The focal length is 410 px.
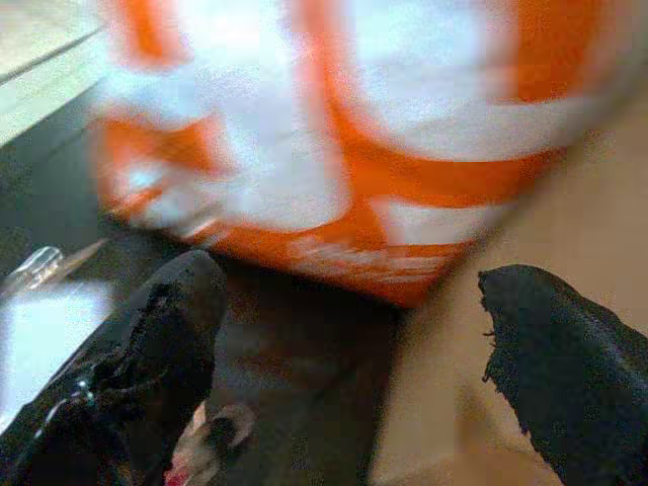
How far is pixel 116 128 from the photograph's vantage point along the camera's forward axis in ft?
0.841

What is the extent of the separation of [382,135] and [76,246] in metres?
0.235

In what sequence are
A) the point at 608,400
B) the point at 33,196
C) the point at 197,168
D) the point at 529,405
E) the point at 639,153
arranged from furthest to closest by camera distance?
the point at 33,196
the point at 197,168
the point at 639,153
the point at 529,405
the point at 608,400

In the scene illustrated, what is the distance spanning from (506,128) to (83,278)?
0.910 feet

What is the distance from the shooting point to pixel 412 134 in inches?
7.80

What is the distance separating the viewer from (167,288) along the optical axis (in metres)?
0.077

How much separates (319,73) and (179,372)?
155 millimetres

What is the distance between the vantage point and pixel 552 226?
7.60 inches

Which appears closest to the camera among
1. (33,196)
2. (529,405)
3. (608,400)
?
(608,400)

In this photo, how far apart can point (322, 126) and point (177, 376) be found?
6.17 inches

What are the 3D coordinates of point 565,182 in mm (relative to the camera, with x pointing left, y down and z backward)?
(-118, -27, -198)

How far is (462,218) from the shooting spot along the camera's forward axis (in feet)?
0.783

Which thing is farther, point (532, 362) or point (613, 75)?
point (613, 75)

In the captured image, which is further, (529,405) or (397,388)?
(397,388)

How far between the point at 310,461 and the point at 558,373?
8.35 inches

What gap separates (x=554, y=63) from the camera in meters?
0.172

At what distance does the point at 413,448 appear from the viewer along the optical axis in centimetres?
22.8

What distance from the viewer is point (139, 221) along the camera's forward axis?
307mm

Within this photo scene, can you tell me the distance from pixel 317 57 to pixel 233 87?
4.8cm

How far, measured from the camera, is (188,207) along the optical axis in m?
0.272

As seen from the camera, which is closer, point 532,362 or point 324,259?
point 532,362

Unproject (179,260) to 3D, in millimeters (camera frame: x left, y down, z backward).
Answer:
(32, 5, -90)

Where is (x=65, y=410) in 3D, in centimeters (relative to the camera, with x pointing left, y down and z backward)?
(3.6, 2.4, -5.6)
